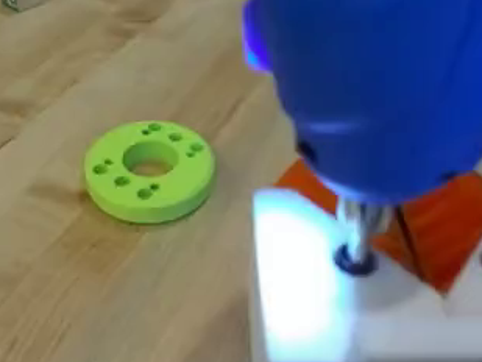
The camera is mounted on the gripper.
the lime-green disc at (150,159) width across: 9 centimeters.
